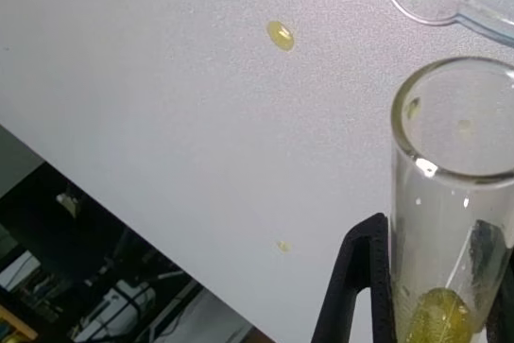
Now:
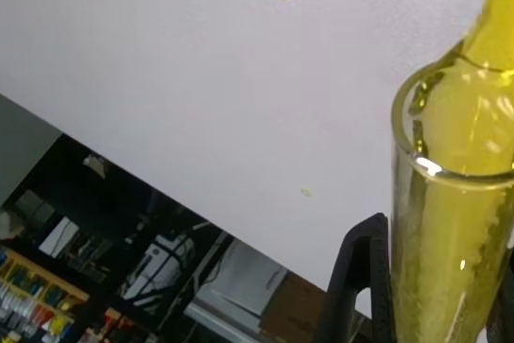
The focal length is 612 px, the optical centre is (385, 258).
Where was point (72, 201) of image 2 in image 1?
[37, 235]
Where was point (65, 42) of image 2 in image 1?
[63, 69]
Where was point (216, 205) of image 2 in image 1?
[189, 249]
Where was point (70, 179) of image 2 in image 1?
[39, 213]
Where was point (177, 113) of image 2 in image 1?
[162, 152]
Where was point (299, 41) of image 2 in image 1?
[294, 92]
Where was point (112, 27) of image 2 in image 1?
[113, 60]
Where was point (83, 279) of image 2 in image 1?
[34, 316]
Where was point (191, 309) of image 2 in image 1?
out of view
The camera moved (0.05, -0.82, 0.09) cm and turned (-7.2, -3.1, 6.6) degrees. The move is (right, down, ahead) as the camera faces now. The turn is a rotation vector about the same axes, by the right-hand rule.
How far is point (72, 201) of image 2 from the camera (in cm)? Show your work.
Same point in image 1: (37, 235)
Lens distortion: small
Without the rotation = (37, 235) rotated by (7.2, 3.1, -6.6) degrees = (72, 197)
Parallax in y = 197 − 201 = -4 px, too small to triangulate
Depth by eye ≈ 159.8 cm
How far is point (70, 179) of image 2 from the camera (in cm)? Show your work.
Same point in image 1: (39, 213)
Lens distortion: small
Without the rotation = (39, 213) rotated by (7.2, 3.1, -6.6) degrees = (70, 175)
Parallax in y = 175 − 179 = -4 px, too small to triangulate
Depth by eye ≈ 159.7 cm
